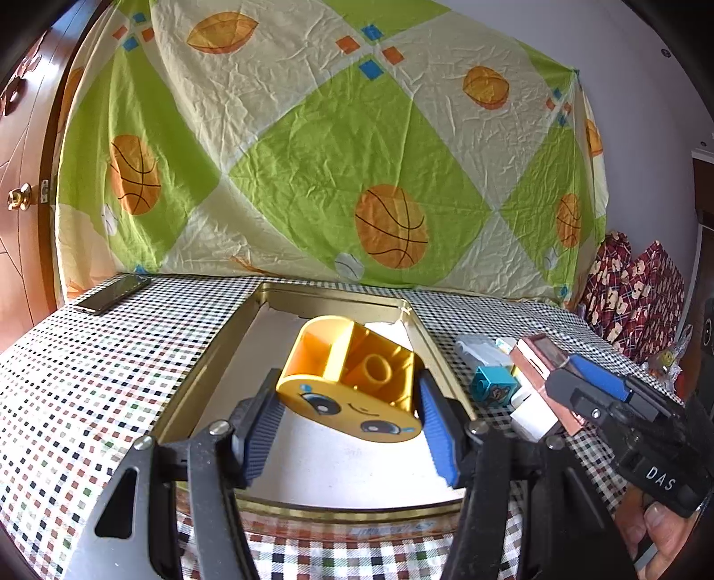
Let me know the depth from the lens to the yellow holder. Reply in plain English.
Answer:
It's 9.2 centimeters away.
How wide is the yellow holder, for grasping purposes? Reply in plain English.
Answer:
roughly 5.1 centimeters
